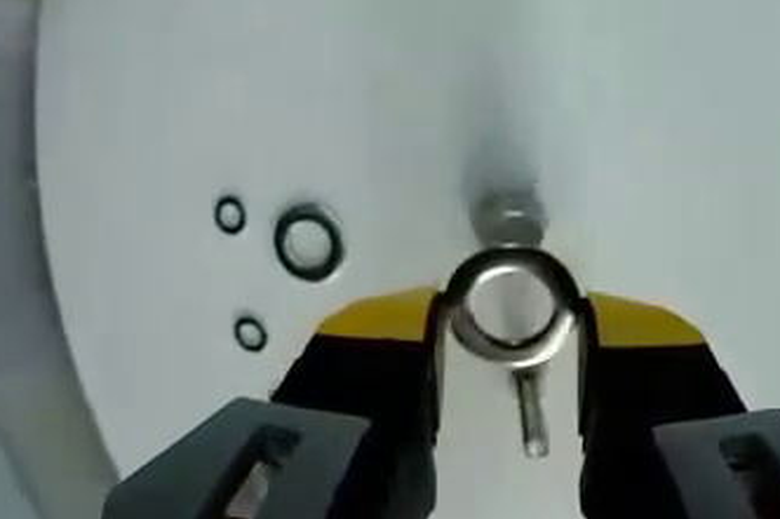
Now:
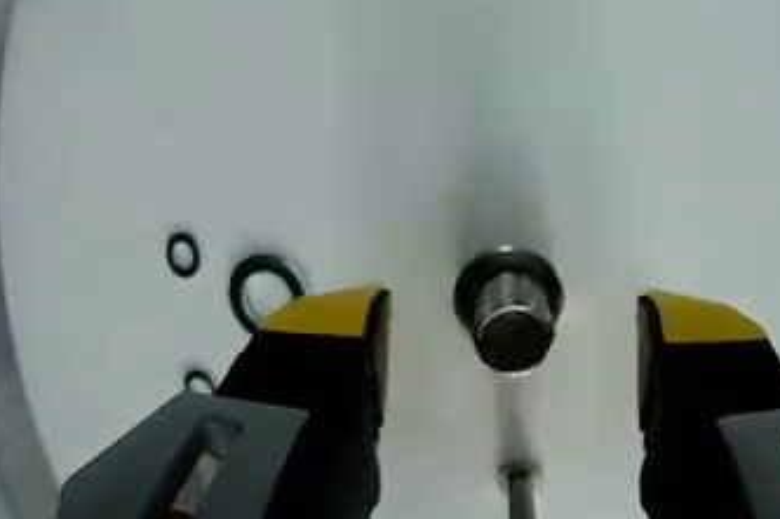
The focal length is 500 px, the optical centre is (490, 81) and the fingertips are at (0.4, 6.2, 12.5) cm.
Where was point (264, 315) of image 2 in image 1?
[306, 259]
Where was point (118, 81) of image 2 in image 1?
[155, 71]
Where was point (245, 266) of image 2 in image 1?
[288, 217]
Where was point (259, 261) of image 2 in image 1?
[301, 211]
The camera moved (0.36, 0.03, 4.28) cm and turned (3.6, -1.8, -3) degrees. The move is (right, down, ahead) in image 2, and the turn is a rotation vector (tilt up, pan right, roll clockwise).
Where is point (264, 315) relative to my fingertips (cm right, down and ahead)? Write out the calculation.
Match in image 1: (306, 259)
Lens distortion: too large to triangulate
Estimated depth ≈ 16.3 cm
Right of the camera ≈ -8.7 cm
Down from the camera ≈ 9.0 cm
From the fingertips = (right, down, depth) − fingertips = (-8.7, 9.0, 16.3) − (0.4, 6.2, 12.5) = (-9.1, 2.8, 3.8) cm
Between the fingers? no
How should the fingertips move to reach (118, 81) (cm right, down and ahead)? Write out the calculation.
Match in image 1: (155, 71)
Lens distortion: too large to triangulate
Estimated depth ≈ 18.8 cm
Right of the camera ≈ -17.5 cm
Down from the camera ≈ 0.0 cm
From the fingertips = (right, down, depth) − fingertips = (-17.5, 0.0, 18.8) − (0.4, 6.2, 12.5) = (-17.9, -6.2, 6.3) cm
Between the fingers? no
